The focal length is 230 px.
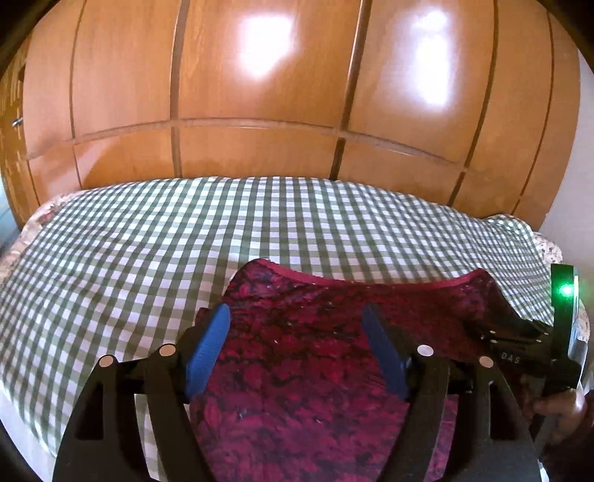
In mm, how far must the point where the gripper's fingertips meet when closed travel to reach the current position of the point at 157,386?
90

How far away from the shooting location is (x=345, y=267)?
315 mm

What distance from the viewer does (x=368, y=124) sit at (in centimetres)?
45.1

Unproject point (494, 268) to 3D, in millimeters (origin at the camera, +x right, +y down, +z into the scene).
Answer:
(492, 47, 414)

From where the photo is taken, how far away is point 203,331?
85 millimetres

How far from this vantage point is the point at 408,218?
457 millimetres

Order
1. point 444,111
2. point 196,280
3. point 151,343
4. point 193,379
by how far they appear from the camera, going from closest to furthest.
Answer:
point 193,379
point 151,343
point 196,280
point 444,111

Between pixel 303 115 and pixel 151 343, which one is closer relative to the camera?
pixel 151 343

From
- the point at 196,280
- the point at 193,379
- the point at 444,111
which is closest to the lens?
the point at 193,379

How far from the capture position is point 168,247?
0.32m

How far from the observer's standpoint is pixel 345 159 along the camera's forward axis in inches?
19.84

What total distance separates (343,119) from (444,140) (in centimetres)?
28.7

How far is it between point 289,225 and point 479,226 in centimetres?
56.5

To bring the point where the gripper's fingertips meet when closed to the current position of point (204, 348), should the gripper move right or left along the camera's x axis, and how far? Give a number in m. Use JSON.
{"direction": "left", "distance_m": 0.036}

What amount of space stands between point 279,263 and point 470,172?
2.096ft

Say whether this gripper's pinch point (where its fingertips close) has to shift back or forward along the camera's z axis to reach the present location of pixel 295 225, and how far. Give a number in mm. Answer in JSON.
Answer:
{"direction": "forward", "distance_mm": 244}

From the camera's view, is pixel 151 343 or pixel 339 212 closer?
pixel 151 343

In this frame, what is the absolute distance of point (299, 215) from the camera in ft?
1.30

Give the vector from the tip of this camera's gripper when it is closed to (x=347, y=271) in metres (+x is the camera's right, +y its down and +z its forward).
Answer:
(0.070, -0.005, 0.181)

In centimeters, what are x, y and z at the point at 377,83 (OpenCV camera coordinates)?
(17.6, -36.6, 38.6)

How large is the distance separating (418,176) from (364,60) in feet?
1.08

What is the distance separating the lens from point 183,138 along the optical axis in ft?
1.45

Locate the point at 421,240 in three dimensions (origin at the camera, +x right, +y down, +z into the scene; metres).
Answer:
(0.248, -0.018, 0.410)

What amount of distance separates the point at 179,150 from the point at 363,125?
433 mm

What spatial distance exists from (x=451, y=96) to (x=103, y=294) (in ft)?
2.69

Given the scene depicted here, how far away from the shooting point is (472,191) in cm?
56.0
